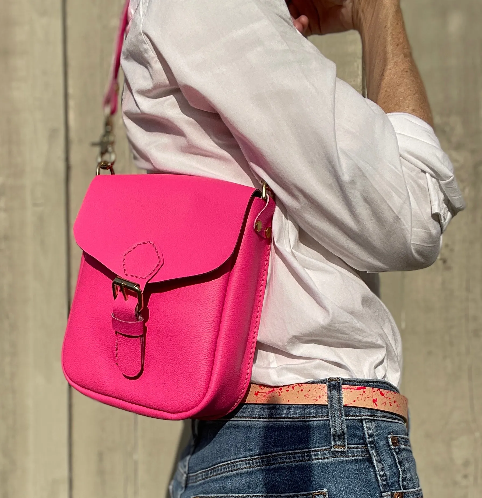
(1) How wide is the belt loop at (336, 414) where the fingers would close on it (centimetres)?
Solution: 1.3 centimetres
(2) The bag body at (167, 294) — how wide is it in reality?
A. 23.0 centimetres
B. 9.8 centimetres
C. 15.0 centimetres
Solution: C
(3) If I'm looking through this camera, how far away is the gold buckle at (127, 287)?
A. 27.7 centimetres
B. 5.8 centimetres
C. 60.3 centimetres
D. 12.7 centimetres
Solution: C
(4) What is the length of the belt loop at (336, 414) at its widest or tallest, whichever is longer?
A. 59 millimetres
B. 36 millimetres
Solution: A
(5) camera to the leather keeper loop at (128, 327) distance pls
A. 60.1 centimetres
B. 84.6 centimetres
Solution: A
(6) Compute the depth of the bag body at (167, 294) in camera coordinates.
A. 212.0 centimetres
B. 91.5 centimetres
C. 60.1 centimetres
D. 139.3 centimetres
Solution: C
